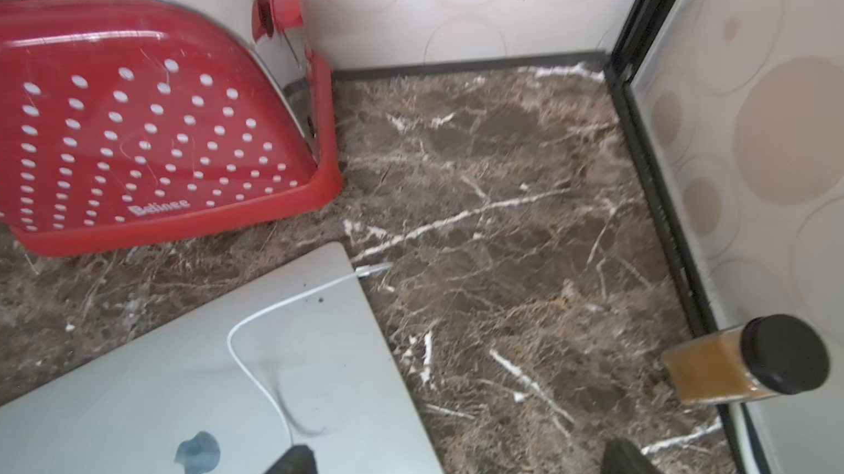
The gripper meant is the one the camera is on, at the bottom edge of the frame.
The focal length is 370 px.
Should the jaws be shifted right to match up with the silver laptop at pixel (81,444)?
no

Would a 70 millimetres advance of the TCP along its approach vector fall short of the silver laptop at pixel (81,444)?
yes

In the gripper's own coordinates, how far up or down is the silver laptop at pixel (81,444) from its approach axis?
down 154 millimetres

